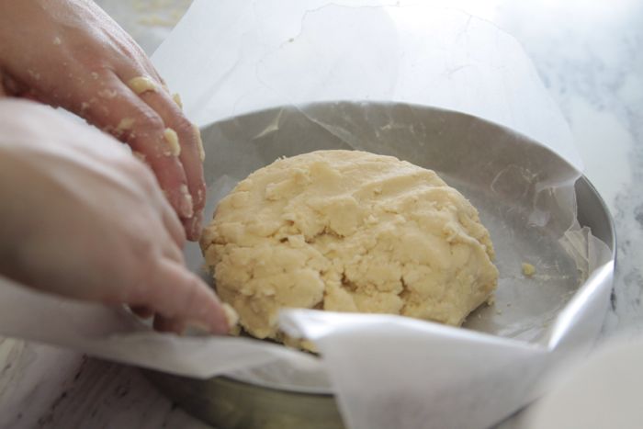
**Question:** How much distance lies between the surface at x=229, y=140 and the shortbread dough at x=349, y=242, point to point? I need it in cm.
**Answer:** 15.4

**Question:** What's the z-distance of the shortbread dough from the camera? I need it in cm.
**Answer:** 57.0

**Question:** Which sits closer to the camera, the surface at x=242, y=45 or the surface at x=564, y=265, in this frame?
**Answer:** surface at x=564, y=265

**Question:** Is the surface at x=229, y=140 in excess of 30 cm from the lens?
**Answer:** yes

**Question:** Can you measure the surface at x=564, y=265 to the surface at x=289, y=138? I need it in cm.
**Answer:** 19.4

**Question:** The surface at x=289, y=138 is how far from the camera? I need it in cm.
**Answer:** 70.2

